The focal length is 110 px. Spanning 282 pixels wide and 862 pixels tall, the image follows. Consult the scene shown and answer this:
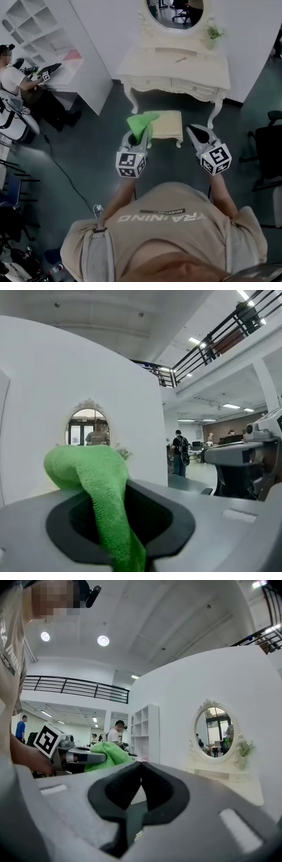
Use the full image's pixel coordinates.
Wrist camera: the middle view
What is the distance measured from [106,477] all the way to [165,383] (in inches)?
172.05

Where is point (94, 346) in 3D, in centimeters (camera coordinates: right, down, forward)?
(-59.5, -116.1, 124.8)

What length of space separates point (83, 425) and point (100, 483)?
3.916 feet

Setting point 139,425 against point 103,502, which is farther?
point 139,425

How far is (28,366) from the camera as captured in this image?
2.770 feet

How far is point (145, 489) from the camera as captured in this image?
0.091 metres

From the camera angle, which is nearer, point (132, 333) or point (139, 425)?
point (139, 425)

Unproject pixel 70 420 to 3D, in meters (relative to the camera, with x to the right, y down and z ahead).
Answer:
(-0.722, -0.110, 1.036)

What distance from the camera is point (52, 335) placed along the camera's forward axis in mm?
995

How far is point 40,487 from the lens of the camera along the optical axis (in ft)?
2.536

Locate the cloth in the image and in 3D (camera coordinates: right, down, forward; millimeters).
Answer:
(100, 492), at (-26, 44, 71)

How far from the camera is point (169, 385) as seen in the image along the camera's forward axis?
4046 millimetres

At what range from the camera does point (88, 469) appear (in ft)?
0.245

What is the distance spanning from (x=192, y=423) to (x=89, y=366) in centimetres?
697.7

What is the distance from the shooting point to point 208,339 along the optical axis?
2.695 m

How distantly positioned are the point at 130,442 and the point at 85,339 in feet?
5.122

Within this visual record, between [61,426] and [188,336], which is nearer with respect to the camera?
[61,426]

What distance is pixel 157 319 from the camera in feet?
12.153
